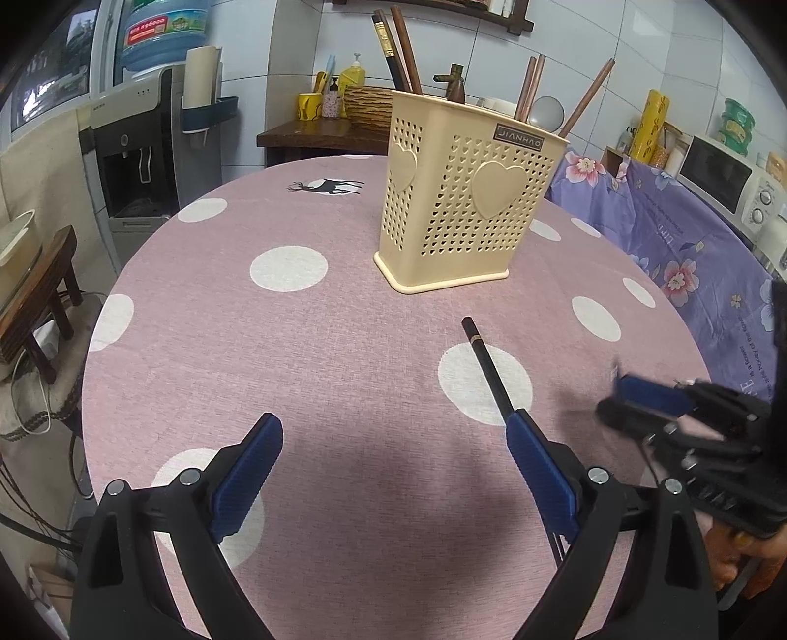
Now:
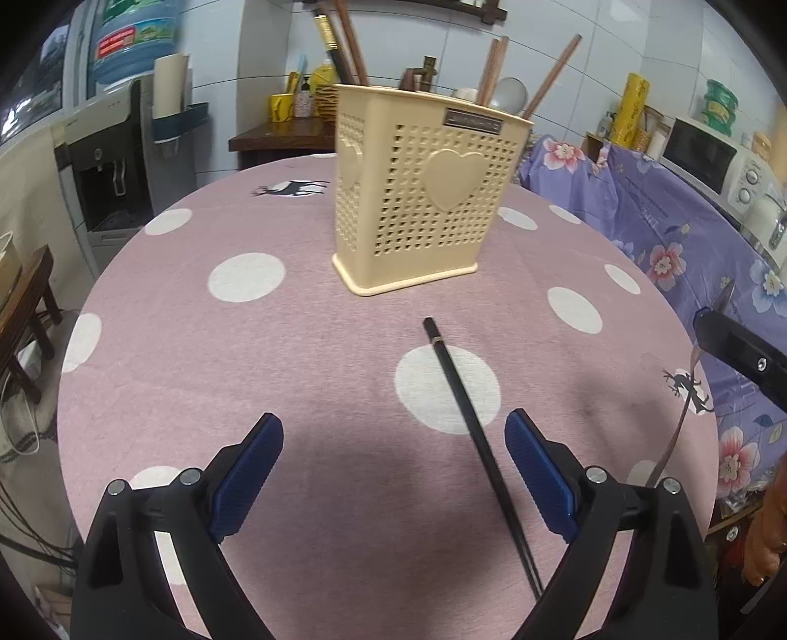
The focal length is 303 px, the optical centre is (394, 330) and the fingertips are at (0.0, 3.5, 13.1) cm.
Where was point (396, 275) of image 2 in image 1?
[437, 276]
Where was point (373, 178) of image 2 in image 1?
[428, 183]
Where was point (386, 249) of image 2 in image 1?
[431, 251]
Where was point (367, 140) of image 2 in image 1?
[426, 147]
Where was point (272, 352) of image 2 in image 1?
[319, 341]
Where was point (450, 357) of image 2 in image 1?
[489, 355]
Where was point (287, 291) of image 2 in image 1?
[332, 284]
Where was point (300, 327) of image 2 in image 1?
[346, 319]
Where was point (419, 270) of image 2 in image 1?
[458, 272]
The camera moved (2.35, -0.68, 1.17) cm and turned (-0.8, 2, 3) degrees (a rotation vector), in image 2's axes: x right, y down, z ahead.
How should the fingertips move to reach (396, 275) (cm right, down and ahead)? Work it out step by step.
Same point in image 1: (437, 276)
Lens distortion: small
Corrected for the turn = (437, 276) rotated by (0.8, -2, -3) degrees = (423, 270)
Parallax in x = 423 − 396 = 27 px
Pixels from centre = 423 − 394 = 29 px
Depth = (focal length × move right − pixels from centre × move ahead) / parallax = (303 × 2.35 − 29 × 1.17) / 27 = (712.05 − 33.93) / 27 = 678.12 / 27 = 25.1 cm
Right of the camera = (x − centre x) × depth / focal length = (396 − 394) × 25.1 / 303 = 0.2 cm
Down from the camera = (y − centre y) × depth / focal length = (275 − 330) × 25.1 / 303 = -4.6 cm
From the fingertips = (right, down, depth) − fingertips = (0.2, -4.6, 25.1) − (0.0, 3.5, 13.1) = (0.2, -8.1, 12.0) cm
Is that point where the fingertips would close? no
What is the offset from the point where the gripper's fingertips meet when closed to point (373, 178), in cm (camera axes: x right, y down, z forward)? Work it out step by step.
Same point in image 1: (428, 183)
Lens distortion: too large to triangulate
Depth ≈ 16.7 cm
Right of the camera ≈ -1.3 cm
Down from the camera ≈ -9.2 cm
From the fingertips = (right, down, depth) − fingertips = (-1.3, -9.2, 16.7) − (0.0, 3.5, 13.1) = (-1.3, -12.7, 3.6) cm
Is that point where the fingertips would close? no
